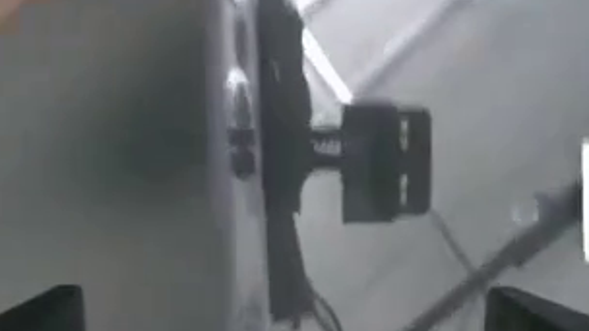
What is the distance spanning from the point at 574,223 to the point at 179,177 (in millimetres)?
110

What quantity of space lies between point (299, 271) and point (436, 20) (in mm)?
76

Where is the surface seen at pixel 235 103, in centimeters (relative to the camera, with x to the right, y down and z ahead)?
(-1.6, -1.6, 16.4)

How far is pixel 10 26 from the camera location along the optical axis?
15.4cm

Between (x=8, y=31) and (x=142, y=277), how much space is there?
0.239ft

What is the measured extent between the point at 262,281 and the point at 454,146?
0.209 ft

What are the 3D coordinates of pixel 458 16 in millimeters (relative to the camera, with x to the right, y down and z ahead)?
(41, -38, 168)

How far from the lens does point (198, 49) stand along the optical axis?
0.527 ft

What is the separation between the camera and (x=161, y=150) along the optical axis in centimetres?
16.4

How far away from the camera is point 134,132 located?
0.162 metres

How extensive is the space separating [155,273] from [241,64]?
61 millimetres

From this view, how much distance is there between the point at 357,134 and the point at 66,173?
77 millimetres

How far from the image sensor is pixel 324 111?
166 millimetres

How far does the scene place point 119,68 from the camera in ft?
0.522

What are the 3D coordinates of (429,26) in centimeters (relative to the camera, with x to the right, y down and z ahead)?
(3.4, -3.6, 16.7)

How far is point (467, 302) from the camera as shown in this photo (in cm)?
18.1

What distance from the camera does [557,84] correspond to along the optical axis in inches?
6.86

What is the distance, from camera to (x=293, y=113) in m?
0.165
